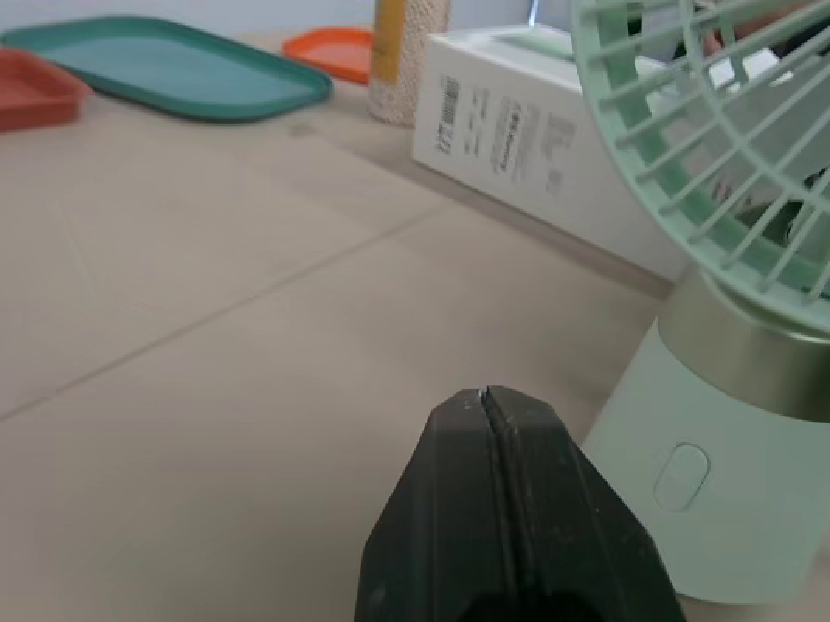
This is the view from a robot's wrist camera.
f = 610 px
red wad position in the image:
not in frame
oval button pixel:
(x=681, y=476)
